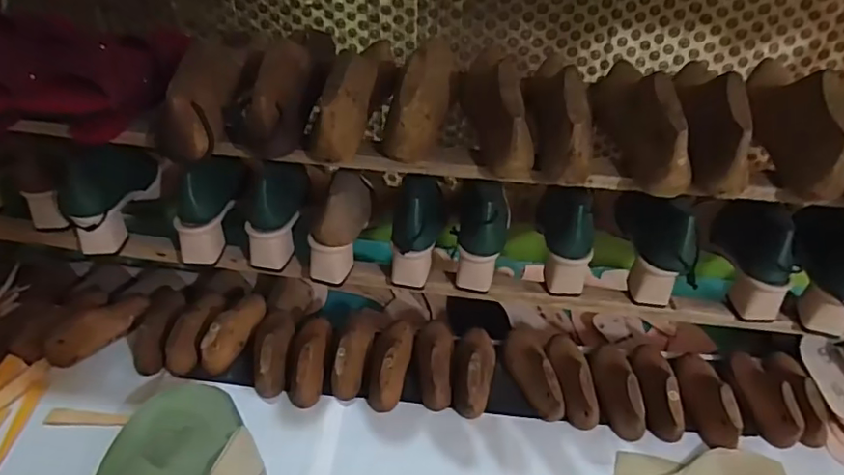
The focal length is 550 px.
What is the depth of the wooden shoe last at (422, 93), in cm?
62.3
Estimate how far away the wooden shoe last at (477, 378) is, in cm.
72.6
